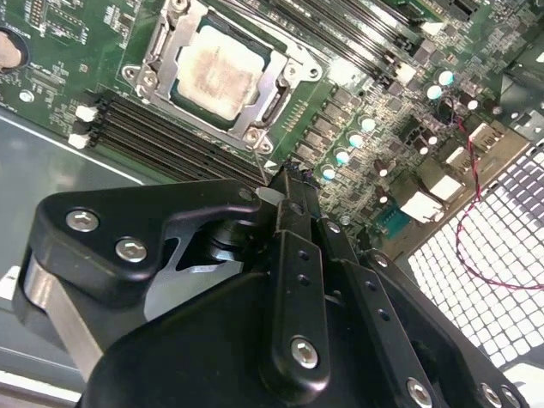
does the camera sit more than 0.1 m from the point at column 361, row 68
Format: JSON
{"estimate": true}
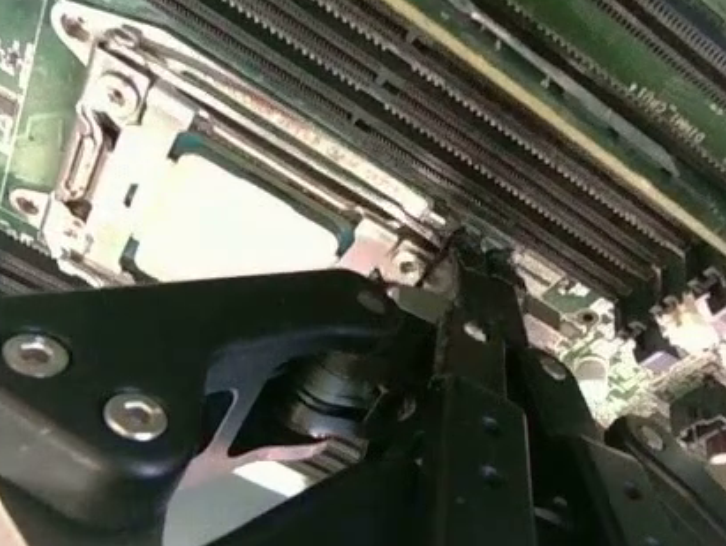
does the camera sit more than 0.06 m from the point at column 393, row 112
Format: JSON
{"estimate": true}
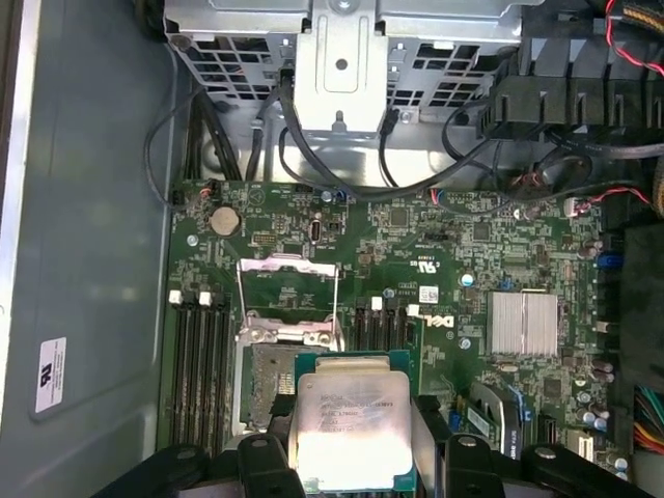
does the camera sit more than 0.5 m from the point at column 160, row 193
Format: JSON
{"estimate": false}
